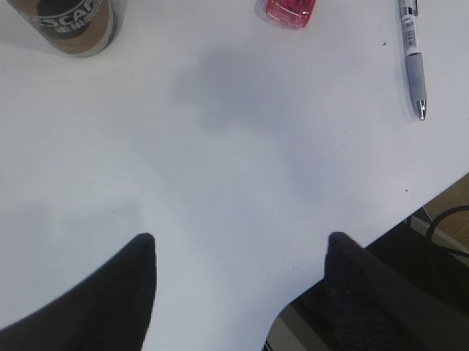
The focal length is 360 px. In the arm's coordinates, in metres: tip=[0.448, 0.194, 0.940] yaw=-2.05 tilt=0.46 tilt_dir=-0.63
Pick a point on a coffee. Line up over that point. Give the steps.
Coffee: at (77, 25)
Going straight down, the gripper lands at: (222, 220)
Offset right in the picture ≈ -0.100 m
Offset up in the picture ≈ 0.130 m
Picture right, in the arm's axes = (cos(yaw), sin(yaw)) = (cos(-2.05), sin(-2.05)) = (-0.461, -0.887)
Picture up, in the arm's axes = (-sin(yaw), cos(yaw)) = (0.887, -0.461)
Move = offset right × picture right + offset up × picture up = -0.100 × (-0.461, -0.887) + 0.130 × (0.887, -0.461) = (0.161, 0.029) m
New position = tip + move = (0.448, 0.194) + (0.161, 0.029) = (0.609, 0.223) m
Distance to move = √(0.161² + 0.029²) = 0.164 m
Lined up already (within 0.02 m)? 0.164 ≥ 0.02, so no
